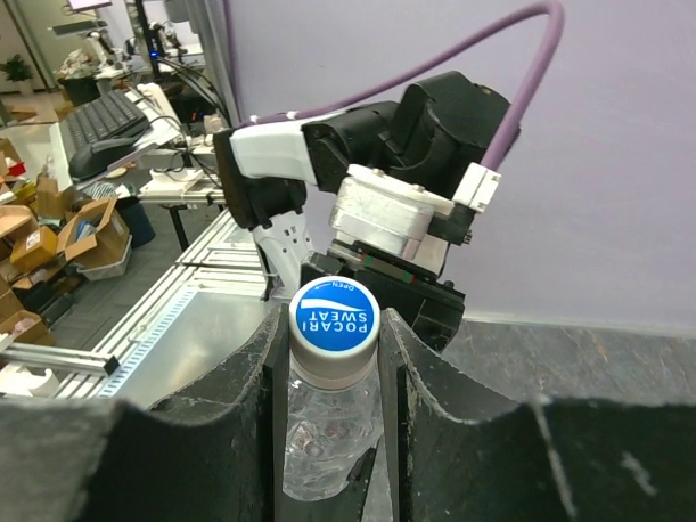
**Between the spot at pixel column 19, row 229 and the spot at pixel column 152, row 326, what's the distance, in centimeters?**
208.7 cm

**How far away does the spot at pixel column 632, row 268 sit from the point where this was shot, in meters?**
0.758 m

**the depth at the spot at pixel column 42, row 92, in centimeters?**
451.2 cm

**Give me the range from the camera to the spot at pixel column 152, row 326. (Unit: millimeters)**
906 mm

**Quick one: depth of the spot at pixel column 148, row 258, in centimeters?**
272.0 cm

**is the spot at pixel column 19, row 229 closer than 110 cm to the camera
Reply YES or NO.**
NO

